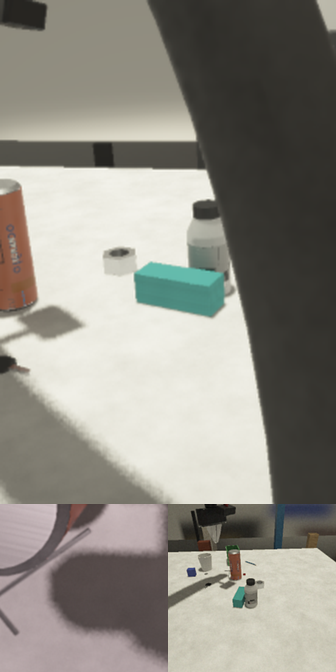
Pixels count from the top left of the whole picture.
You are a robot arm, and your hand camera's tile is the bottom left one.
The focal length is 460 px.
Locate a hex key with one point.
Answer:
(29, 574)

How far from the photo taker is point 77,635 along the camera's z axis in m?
0.312

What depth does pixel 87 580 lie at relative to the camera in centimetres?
29.9

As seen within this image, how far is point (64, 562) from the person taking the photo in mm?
297

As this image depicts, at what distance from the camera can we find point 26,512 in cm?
15.2

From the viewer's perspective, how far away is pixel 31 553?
156 mm
